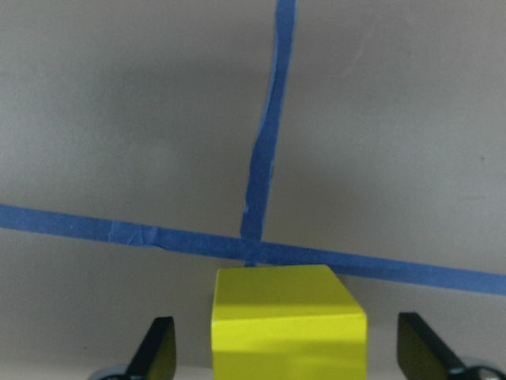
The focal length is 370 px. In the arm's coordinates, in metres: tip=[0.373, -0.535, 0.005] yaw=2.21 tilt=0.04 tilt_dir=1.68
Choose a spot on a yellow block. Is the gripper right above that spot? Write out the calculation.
Yellow block: at (288, 322)
Going straight down, the gripper lands at: (282, 317)
Gap right in the picture ≈ -0.003 m
Gap up in the picture ≈ 0.023 m
Picture right, in the arm's axes = (cos(yaw), sin(yaw)) = (cos(2.21), sin(2.21)) = (-0.597, 0.803)
Picture up, in the arm's axes = (-sin(yaw), cos(yaw)) = (-0.803, -0.597)
Move = gap right · picture right + gap up · picture up = -0.003 · (-0.597, 0.803) + 0.023 · (-0.803, -0.597) = (-0.017, -0.016) m
Target = tip + move = (0.373, -0.535) + (-0.017, -0.016) = (0.356, -0.551) m
Length of the move = √((-0.017)² + (-0.016)²) = 0.023 m
Lined up (within 0.02 m)? 0.023 ≥ 0.02, so no
